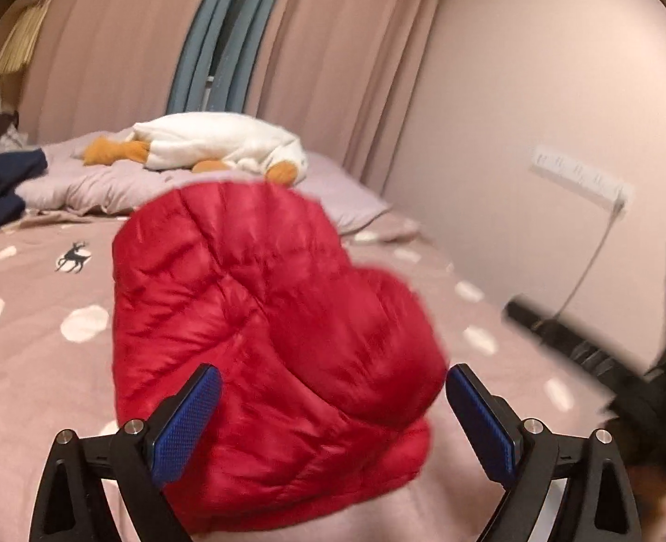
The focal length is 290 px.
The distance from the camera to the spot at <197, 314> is 14.6 centimetres.
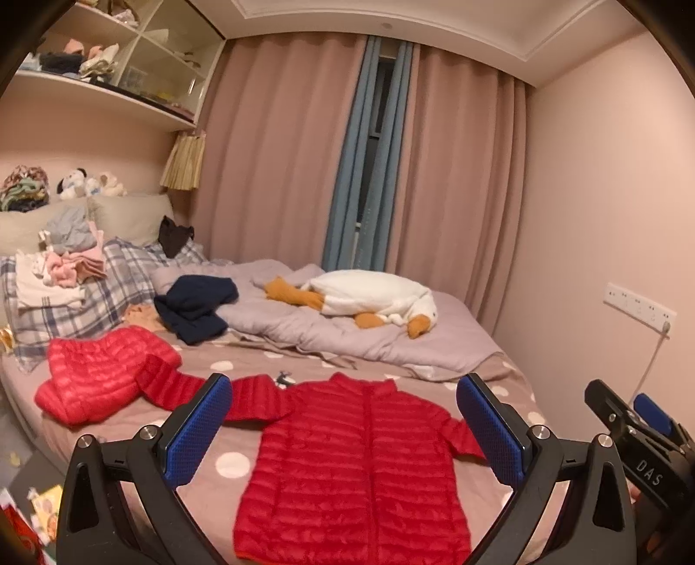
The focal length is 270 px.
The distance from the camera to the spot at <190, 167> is 138.6 centimetres.
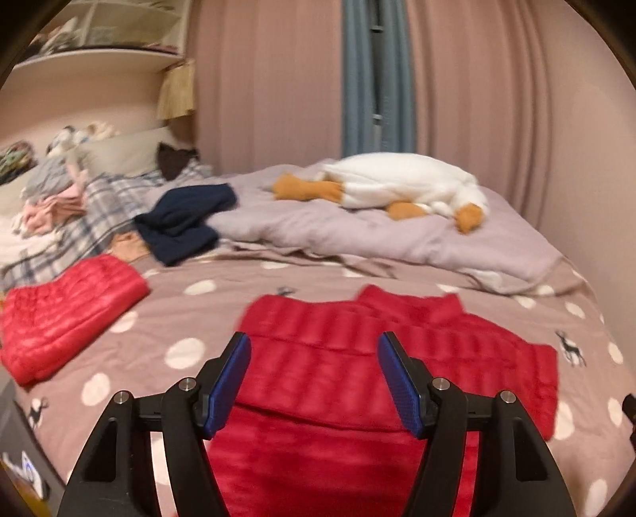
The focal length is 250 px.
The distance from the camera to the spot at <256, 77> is 107.9 centimetres.
